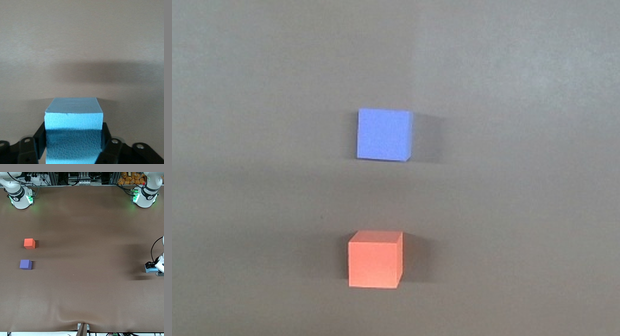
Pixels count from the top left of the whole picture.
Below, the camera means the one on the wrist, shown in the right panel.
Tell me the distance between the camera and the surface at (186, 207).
The surface at (186, 207) sits about 26.7 inches away.
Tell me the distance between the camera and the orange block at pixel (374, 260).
The orange block at pixel (374, 260) sits about 23.0 inches away.
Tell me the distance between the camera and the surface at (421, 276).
The surface at (421, 276) sits about 25.3 inches away.
